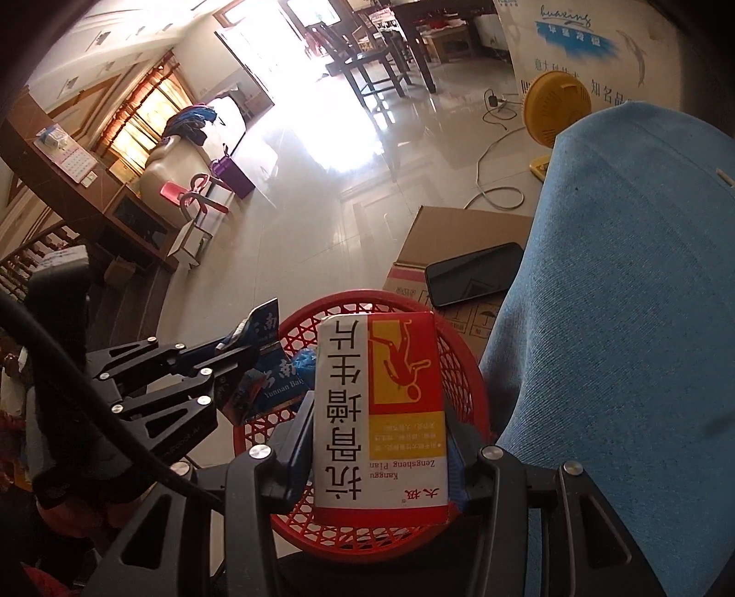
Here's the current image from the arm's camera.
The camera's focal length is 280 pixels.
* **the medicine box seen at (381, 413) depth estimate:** 9 centimeters
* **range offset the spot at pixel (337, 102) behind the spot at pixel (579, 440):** 205 centimeters
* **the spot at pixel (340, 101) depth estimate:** 213 centimeters
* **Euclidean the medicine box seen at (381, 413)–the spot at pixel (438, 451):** 2 centimeters
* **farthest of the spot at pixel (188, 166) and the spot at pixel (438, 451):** the spot at pixel (188, 166)
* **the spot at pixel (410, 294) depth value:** 37 centimeters
